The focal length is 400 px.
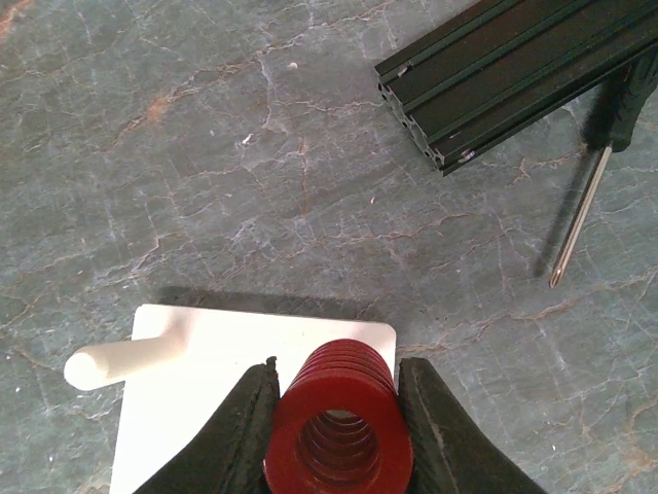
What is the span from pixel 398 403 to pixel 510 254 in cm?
12.9

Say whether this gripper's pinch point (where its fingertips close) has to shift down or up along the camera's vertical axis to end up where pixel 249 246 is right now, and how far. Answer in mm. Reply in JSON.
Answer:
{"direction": "up", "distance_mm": 32}

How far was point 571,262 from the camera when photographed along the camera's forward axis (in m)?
0.18

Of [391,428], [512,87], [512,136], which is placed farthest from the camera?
[512,136]

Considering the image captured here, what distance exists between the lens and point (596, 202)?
18.7 cm

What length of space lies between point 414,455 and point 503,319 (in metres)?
0.12

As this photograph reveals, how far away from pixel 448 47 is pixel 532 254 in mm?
103

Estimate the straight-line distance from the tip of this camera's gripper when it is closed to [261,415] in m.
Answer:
0.03

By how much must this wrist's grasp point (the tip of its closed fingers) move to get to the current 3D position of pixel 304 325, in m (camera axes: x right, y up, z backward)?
(-0.010, -0.003, -0.081)

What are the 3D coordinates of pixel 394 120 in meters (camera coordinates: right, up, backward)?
(0.034, 0.062, -0.201)

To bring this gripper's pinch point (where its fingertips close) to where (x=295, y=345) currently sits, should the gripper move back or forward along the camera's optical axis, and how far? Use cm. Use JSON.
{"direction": "forward", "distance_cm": 8.0}

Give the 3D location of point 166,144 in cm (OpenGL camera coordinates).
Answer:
(-8.4, 5.3, -21.0)

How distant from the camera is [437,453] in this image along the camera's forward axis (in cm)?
6.1

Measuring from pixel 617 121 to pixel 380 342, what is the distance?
0.492 feet

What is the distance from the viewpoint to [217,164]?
205 mm

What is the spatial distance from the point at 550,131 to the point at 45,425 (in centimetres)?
28.5

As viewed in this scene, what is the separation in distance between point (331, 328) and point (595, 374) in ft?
0.39

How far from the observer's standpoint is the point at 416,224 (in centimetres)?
19.2

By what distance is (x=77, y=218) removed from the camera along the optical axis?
0.681 ft

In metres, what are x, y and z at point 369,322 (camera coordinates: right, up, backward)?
(0.019, -0.034, -0.176)

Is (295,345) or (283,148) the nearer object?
(295,345)

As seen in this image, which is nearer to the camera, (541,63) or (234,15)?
(541,63)

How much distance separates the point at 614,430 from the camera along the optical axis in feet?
0.56

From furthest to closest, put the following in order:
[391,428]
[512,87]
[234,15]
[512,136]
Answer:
[234,15] > [512,136] > [512,87] > [391,428]

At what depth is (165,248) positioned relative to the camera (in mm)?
201

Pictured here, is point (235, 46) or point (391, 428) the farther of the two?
point (235, 46)

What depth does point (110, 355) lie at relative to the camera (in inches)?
5.22
